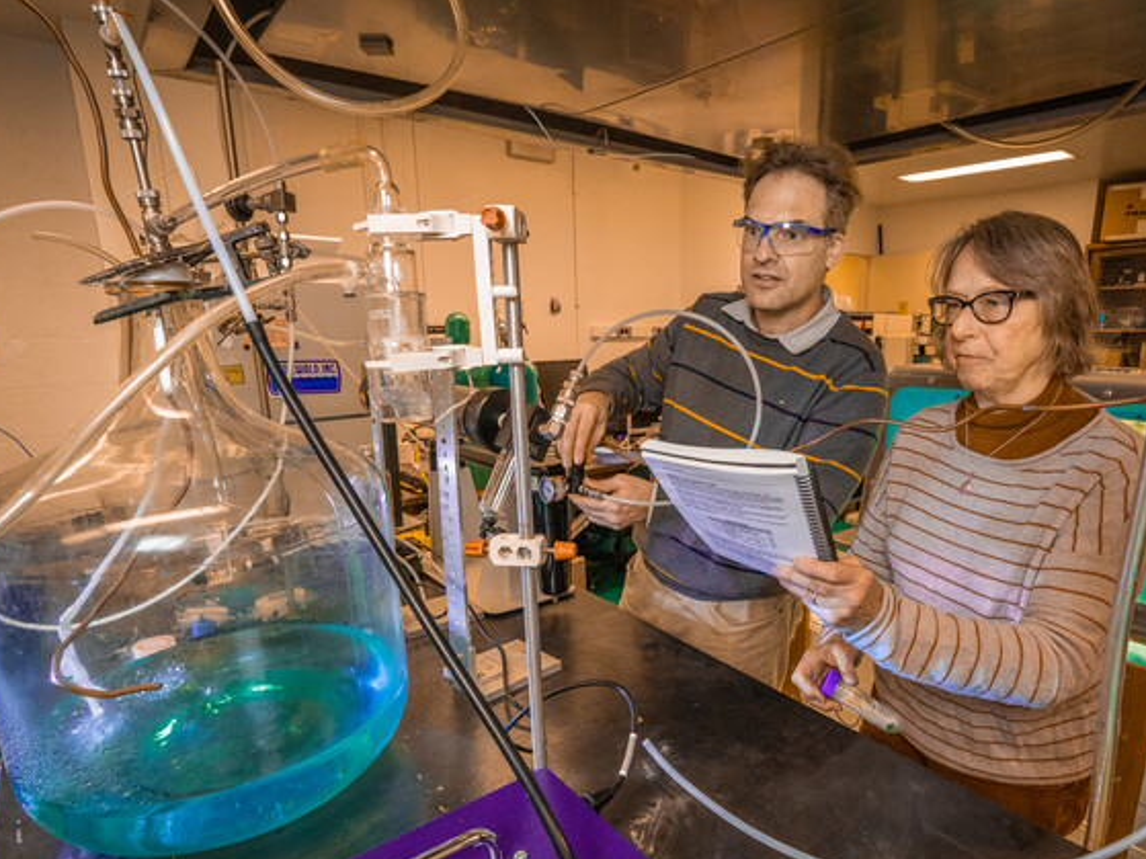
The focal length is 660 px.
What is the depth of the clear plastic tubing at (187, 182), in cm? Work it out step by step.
Opposite edges: (114, 12), (253, 323)
True span ≈ 25.1 cm
Span in pixels = sqrt((253 - 114)^2 + (323 - 12)^2) = 341 px
Distance from the camera = focal length * true span / span in pixels = 660 * 25.1 / 341 = 48.6 cm
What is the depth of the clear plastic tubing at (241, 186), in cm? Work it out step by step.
Opposite edges: (147, 224), (343, 155)
True span ≈ 20.4 cm
Span in pixels = sqrt((343 - 147)^2 + (224 - 155)^2) = 208 px
Distance from the camera = focal length * true span / span in pixels = 660 * 20.4 / 208 = 64.7 cm
